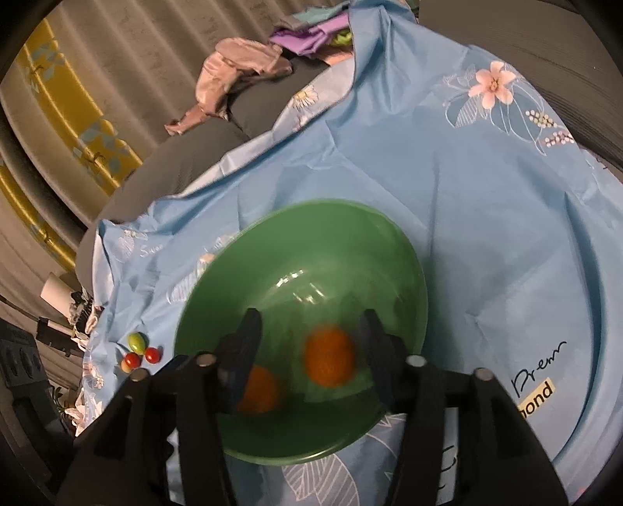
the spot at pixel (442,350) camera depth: 0.15 metres
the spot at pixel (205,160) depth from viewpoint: 0.51 metres
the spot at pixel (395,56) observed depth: 0.37 metres
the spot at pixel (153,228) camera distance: 0.50 metres
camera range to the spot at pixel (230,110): 0.49 metres
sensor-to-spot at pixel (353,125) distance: 0.42 metres
